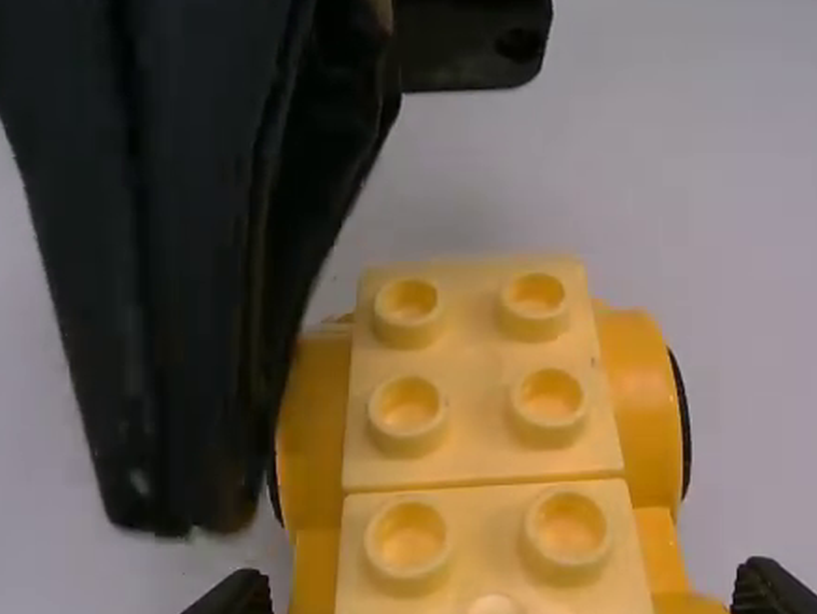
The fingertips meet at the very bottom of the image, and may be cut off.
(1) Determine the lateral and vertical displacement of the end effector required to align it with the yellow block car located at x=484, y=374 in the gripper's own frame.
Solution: Left by 0.2 cm; up by 3.0 cm.
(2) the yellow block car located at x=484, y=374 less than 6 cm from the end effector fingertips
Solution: Yep.
